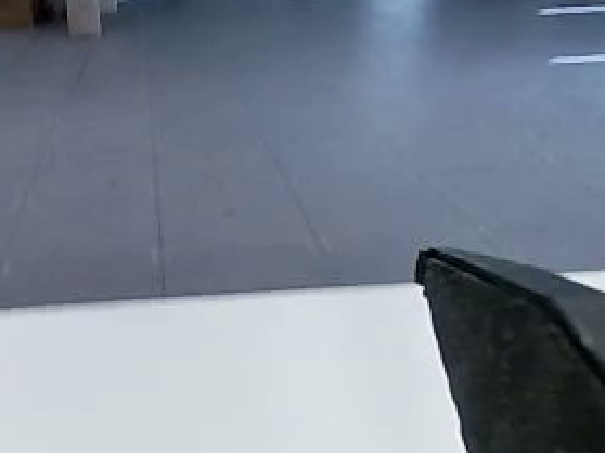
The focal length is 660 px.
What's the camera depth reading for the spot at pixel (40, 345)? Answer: 367 millimetres.
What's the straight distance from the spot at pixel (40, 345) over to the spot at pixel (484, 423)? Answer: 334 millimetres.
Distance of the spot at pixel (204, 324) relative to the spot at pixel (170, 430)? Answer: 86 millimetres.
